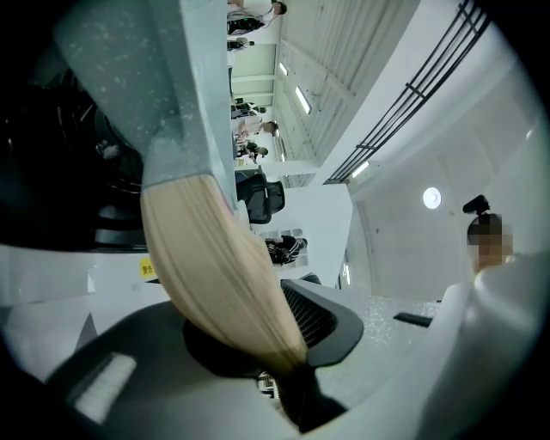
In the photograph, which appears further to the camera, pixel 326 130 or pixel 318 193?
pixel 318 193

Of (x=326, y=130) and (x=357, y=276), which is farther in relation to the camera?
(x=357, y=276)

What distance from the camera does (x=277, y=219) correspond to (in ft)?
10.649

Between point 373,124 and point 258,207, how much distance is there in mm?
2203

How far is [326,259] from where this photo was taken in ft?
10.507

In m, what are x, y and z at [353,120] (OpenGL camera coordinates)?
(1.157, 1.412, -1.454)

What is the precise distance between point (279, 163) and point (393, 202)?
3863 millimetres

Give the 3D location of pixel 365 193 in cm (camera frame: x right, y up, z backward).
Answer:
(360.1, 93.4, -445.4)

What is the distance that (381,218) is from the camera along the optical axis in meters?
3.885

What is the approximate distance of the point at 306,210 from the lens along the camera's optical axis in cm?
338.3

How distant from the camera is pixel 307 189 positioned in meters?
3.545

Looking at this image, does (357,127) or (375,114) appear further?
(357,127)

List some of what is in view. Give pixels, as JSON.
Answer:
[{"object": "handle", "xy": [215, 266]}]

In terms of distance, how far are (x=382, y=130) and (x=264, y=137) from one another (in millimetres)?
4170

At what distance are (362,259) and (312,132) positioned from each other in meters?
5.050

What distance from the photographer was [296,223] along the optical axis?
10.731ft

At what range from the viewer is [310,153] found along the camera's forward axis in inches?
129.62

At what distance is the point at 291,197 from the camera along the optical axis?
343.8cm
